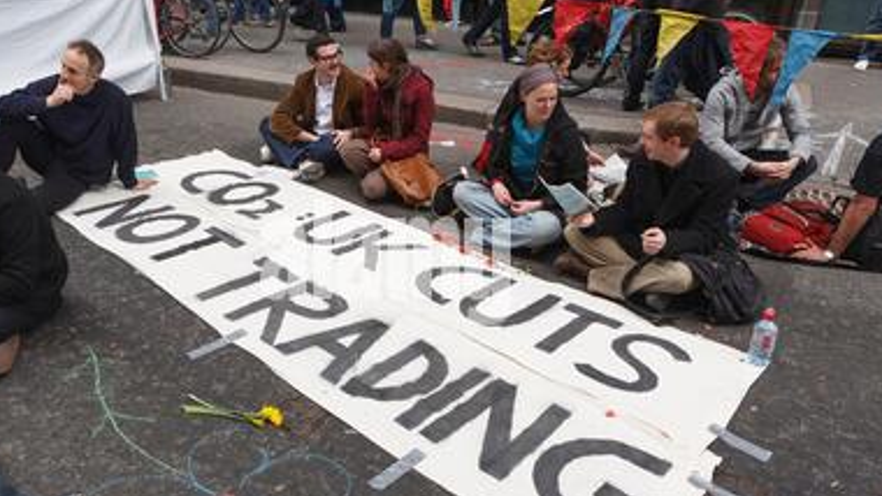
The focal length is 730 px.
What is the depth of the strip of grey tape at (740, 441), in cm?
282.0
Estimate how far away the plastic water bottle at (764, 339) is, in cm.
331.1
